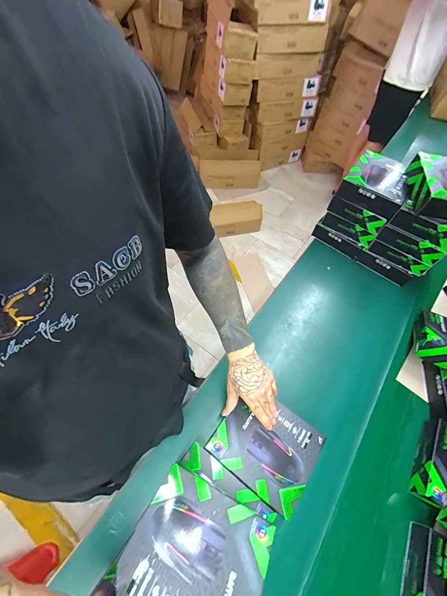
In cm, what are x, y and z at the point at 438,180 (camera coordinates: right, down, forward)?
(49.3, -27.1, 58.5)

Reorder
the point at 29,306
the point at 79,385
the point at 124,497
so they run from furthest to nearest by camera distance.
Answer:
the point at 124,497 → the point at 79,385 → the point at 29,306

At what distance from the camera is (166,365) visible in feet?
1.23

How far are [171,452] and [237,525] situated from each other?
0.21 metres

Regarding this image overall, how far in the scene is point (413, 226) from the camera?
629 millimetres

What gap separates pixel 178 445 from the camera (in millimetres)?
550

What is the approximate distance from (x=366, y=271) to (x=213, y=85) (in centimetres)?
172.6

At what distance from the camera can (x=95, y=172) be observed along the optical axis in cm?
18.4

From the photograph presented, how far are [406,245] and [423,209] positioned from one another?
10.1 centimetres

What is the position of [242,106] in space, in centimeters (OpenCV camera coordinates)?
(12.8, -132.7, 176.1)

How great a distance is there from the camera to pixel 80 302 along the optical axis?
0.20 meters

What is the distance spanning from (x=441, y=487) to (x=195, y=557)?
46.0cm

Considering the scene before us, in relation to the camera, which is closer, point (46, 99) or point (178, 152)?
point (46, 99)

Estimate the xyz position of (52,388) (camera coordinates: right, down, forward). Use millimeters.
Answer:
(-154, 82, 229)

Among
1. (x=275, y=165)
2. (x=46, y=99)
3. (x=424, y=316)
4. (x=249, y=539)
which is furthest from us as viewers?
(x=275, y=165)

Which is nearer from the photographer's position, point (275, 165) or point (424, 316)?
point (424, 316)

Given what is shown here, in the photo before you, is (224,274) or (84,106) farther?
(224,274)

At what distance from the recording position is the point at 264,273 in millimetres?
1665

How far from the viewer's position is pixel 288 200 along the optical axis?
6.621 ft

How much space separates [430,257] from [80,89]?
0.79 meters

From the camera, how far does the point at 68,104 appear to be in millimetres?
162

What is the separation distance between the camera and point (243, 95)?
64.77 inches

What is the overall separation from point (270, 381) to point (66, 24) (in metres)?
0.50
